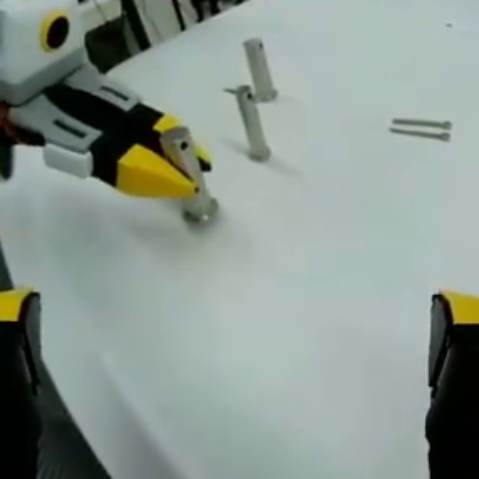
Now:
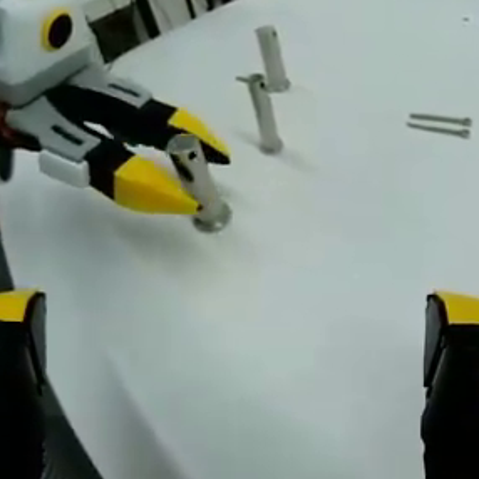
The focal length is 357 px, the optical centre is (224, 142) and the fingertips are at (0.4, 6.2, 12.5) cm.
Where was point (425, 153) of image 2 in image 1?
[410, 157]
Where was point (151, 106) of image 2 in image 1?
[139, 110]
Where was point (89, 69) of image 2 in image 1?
[83, 70]
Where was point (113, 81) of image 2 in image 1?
[105, 83]
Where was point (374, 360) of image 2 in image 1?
[366, 358]
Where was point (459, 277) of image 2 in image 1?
[452, 278]
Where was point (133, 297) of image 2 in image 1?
[130, 296]
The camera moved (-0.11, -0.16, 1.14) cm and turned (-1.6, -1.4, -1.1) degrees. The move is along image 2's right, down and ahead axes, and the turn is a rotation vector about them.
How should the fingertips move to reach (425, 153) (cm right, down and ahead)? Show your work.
In image 1: (410, 157)
Lens distortion: too large to triangulate
Depth by eye ≈ 22.9 cm
Right of the camera ≈ 14.6 cm
Down from the camera ≈ 0.8 cm
Offset = (right, down, depth) - fingertips = (14.6, 0.8, 22.9) - (0.4, 6.2, 12.5) = (14.2, -5.4, 10.4) cm
Is that point where the fingertips would close? no
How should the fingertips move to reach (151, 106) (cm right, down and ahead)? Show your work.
In image 1: (139, 110)
Lens distortion: small
Without the rotation = (139, 110) rotated by (1.6, 1.4, 1.1) degrees = (149, 99)
Parallax in y = 99 - 106 = -7 px, too small to triangulate
Depth by eye ≈ 23.9 cm
Right of the camera = (x - centre x) · depth / focal length = (151 - 224) · 23.9 / 357 = -4.9 cm
Down from the camera = (y - centre y) · depth / focal length = (106 - 142) · 23.9 / 357 = -2.4 cm
Offset = (right, down, depth) - fingertips = (-4.9, -2.4, 23.9) - (0.4, 6.2, 12.5) = (-5.3, -8.6, 11.4) cm
Is that point where the fingertips would close? no
